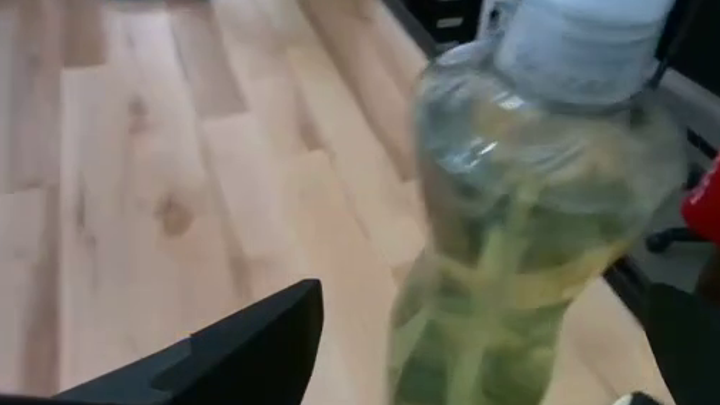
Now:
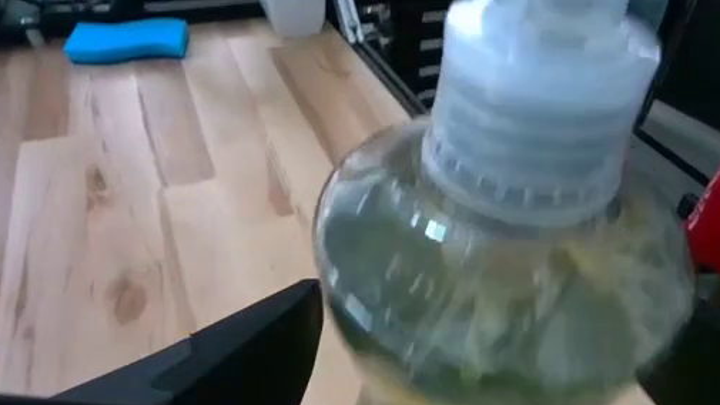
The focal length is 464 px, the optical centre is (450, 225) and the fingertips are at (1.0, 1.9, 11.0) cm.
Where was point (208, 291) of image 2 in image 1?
[247, 214]
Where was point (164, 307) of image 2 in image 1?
[208, 226]
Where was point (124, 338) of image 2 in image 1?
[173, 250]
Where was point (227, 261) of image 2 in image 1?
[263, 189]
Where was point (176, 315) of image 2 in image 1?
[219, 234]
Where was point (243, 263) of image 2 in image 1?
[277, 191]
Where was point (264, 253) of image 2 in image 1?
[296, 182]
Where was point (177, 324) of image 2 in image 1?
[220, 241]
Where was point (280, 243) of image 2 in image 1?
[310, 174]
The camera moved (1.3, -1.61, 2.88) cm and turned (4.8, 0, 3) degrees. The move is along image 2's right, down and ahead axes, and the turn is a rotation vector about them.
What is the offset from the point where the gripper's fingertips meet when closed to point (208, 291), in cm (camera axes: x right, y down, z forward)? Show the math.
Same point in image 1: (247, 214)
Lens distortion: small
With the camera's turn undone = (247, 214) rotated by (-4.8, 0, -3) degrees = (247, 264)
Parallax in x = 247 - 208 = 39 px
Pixels from centre = 247 - 450 = -203 px
Depth = (focal length · move right - pixels from centre · move ahead) / parallax = (464 · 1.3 - (-203) · 2.88) / 39 = (603.2 - (-584.64)) / 39 = 1187.84 / 39 = 30.5 cm
Right of the camera ≈ -16.1 cm
Down from the camera ≈ 4.4 cm
From the fingertips = (right, down, depth) - fingertips = (-16.1, 4.4, 30.5) - (1.0, 1.9, 11.0) = (-17.1, 2.5, 19.5) cm
Would closing now pinch that exact spot? no
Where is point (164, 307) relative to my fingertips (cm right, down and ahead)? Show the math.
Same point in image 1: (208, 226)
Lens distortion: small
With the camera's turn undone = (208, 226) rotated by (-4.8, 0, -3) degrees = (208, 278)
Parallax in x = 208 - 164 = 44 px
Pixels from centre = 208 - 450 = -242 px
Depth = (focal length · move right - pixels from centre · move ahead) / parallax = (464 · 1.3 - (-242) · 2.88) / 44 = (603.2 - (-696.96)) / 44 = 1300.16 / 44 = 29.5 cm
Right of the camera ≈ -18.4 cm
Down from the camera ≈ 5.2 cm
From the fingertips = (right, down, depth) - fingertips = (-18.4, 5.2, 29.5) - (1.0, 1.9, 11.0) = (-19.4, 3.3, 18.5) cm
Would closing now pinch that exact spot? no
